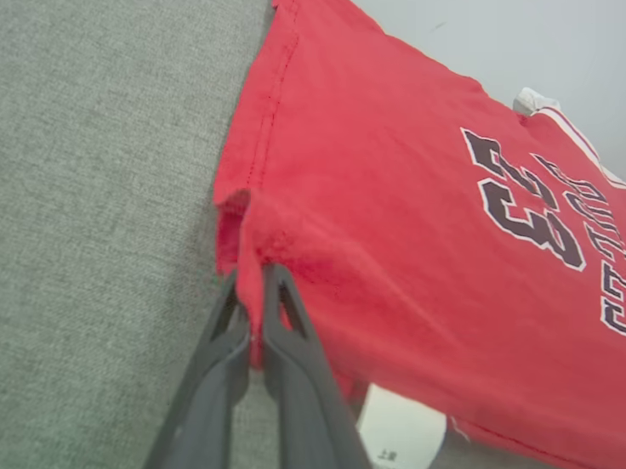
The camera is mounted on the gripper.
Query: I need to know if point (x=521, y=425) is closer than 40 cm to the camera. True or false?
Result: true
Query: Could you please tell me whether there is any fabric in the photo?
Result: Yes, there is a piece of fabric in view.
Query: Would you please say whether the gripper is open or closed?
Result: Closed on the red fabric.
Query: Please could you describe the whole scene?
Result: A red jersey with black lettering and numbering outlined in white lies across a grey, textured surface. Dark gripper fingers reach in from the bottom and hold a fold of its edge. A small white object sits near the bottom of the photo, partly beside the fabric.
